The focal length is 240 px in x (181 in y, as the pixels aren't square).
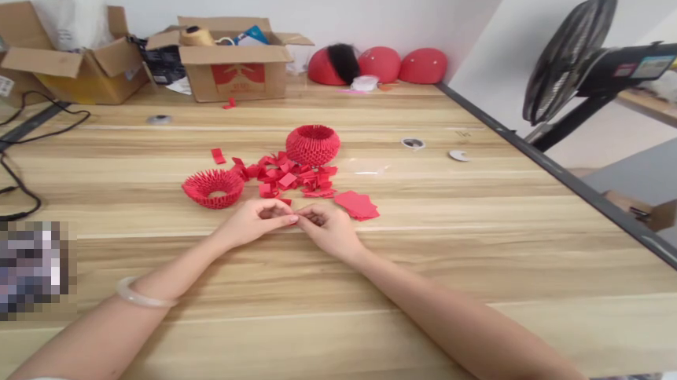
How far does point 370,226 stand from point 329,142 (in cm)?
20.9

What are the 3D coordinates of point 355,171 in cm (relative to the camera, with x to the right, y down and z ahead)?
(3.0, -4.8, 49.4)

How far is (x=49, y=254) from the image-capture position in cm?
28.0

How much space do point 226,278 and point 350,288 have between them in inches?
6.38

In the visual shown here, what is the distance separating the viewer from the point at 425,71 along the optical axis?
35.92 inches

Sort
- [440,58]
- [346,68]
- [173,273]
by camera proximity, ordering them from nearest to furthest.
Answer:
[173,273] → [346,68] → [440,58]

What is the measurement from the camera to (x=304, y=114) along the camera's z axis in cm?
67.5

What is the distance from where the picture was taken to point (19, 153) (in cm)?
39.1

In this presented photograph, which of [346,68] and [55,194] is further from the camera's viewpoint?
[346,68]

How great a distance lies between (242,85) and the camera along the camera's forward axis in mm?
632

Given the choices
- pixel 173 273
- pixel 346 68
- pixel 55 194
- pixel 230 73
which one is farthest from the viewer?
pixel 346 68

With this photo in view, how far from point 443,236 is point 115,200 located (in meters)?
0.546

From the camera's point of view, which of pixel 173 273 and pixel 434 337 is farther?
pixel 434 337

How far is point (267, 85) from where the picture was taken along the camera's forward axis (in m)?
0.666

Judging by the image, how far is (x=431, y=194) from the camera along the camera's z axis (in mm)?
488

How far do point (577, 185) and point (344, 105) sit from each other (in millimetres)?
603

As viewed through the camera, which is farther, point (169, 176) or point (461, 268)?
point (169, 176)

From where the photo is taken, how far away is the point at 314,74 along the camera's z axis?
82.5 cm

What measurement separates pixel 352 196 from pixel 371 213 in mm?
54

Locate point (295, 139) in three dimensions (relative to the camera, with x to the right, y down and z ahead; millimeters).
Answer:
(-80, -121, 437)

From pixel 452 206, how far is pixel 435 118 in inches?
16.65

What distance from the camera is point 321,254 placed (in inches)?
13.62

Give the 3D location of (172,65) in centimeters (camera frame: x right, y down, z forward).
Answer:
(-49.1, -48.9, 66.0)
